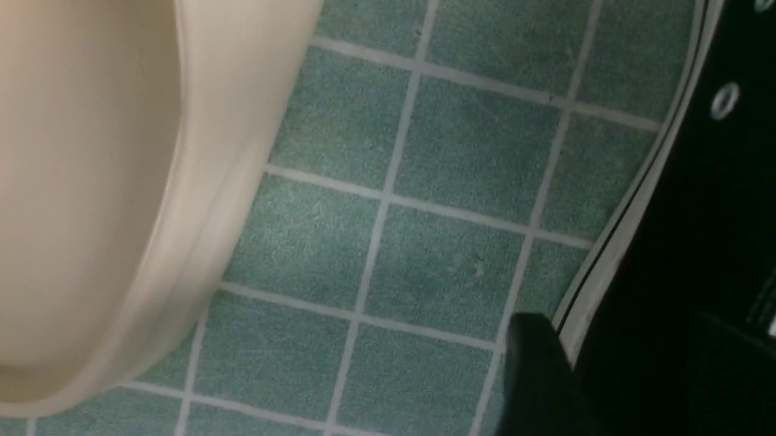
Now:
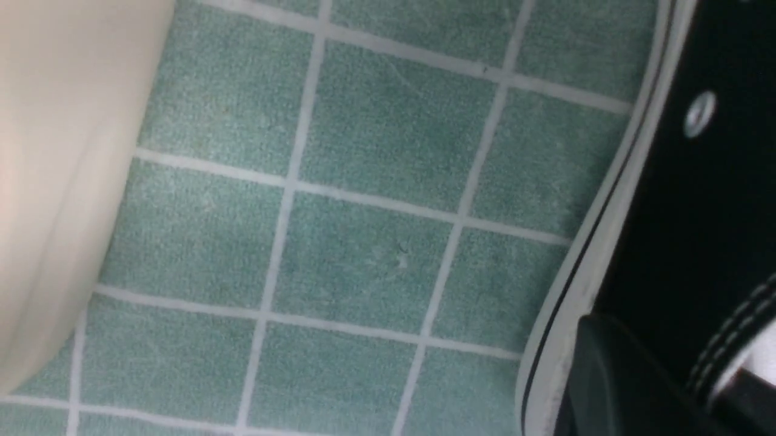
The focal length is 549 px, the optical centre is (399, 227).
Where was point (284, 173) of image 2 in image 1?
[381, 187]
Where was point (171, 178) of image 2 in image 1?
[291, 190]
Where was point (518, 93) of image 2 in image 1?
[580, 118]
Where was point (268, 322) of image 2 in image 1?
[360, 323]
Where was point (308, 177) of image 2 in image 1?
[401, 191]
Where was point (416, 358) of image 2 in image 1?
[491, 365]
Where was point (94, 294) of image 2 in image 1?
[218, 290]
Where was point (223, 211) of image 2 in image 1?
[329, 219]
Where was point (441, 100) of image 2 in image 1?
[515, 125]
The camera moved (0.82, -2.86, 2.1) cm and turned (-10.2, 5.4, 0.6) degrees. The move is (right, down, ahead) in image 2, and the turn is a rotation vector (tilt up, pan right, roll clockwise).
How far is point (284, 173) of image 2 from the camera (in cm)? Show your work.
Match in image 1: (381, 187)
Lens distortion: small
With the camera's turn undone = (381, 187) rotated by (10.2, -5.4, -0.6) degrees = (326, 86)
Parallax in y = 86 − 173 = -87 px
Pixels from centre = 86 − 227 = -141 px
Depth = (focal length × move down − pixels from centre × move ahead) / parallax = (549 × (-2.86) − (-141) × 2.1) / (-87) = (-1570.14 − (-296.1)) / (-87) = -1274.04 / (-87) = 14.6 cm
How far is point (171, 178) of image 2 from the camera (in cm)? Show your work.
Match in image 1: (291, 190)
Lens distortion: small
With the camera's turn undone = (291, 190) rotated by (10.2, -5.4, -0.6) degrees = (231, 89)
Parallax in y = 89 − 178 = -89 px
Pixels from centre = 89 − 227 = -138 px
Depth = (focal length × move down − pixels from centre × move ahead) / parallax = (549 × (-2.86) − (-138) × 2.1) / (-89) = (-1570.14 − (-289.8)) / (-89) = -1280.34 / (-89) = 14.4 cm
